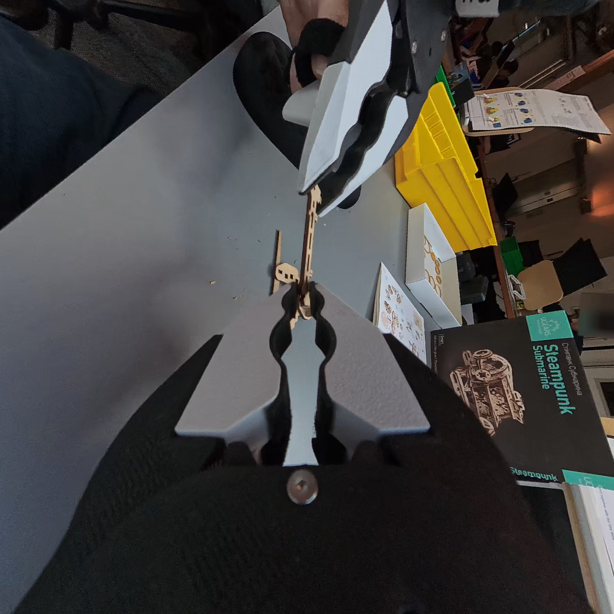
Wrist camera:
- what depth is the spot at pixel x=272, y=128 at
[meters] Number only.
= 0.242
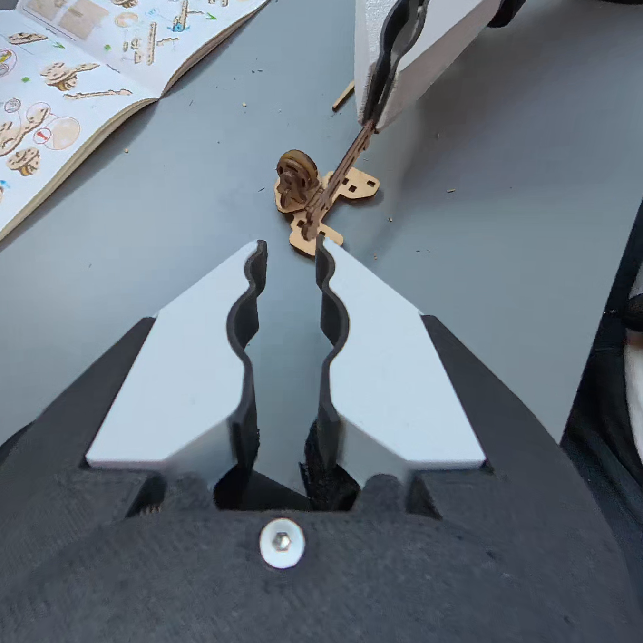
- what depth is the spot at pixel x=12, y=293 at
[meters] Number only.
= 0.179
